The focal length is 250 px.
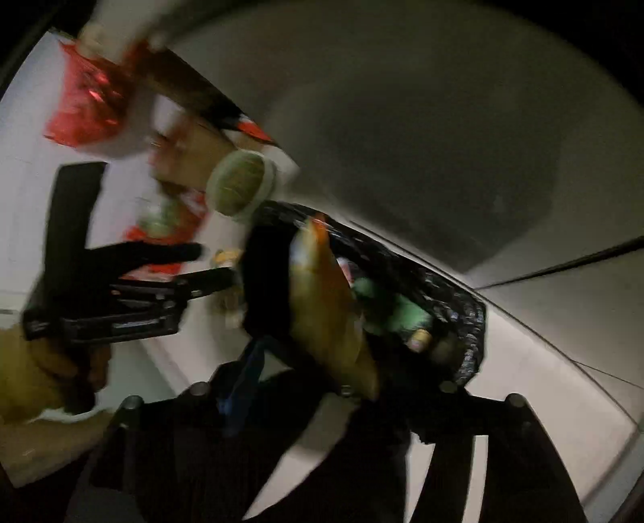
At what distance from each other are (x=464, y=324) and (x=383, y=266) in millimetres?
139

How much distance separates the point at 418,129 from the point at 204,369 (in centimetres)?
103.1

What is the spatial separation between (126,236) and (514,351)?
1653mm

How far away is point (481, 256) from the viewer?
1.000 ft

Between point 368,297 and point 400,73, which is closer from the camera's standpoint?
point 400,73

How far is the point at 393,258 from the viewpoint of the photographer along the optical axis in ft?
1.069

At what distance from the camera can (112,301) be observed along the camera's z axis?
98mm

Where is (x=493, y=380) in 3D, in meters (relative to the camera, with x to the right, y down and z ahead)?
(0.496, 0.297, 0.559)

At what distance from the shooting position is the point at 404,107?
0.119 meters

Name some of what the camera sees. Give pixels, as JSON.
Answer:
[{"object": "orange-yellow wrapper", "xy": [326, 305]}]

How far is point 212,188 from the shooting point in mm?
901

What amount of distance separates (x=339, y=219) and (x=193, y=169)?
63.3cm

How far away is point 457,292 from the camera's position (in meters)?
0.298

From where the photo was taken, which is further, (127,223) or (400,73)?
(127,223)

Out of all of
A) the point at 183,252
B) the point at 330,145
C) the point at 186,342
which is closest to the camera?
the point at 183,252

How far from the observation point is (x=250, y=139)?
967 millimetres

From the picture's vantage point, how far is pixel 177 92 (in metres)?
0.627

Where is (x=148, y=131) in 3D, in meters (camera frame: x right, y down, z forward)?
(-0.830, -0.697, 0.786)
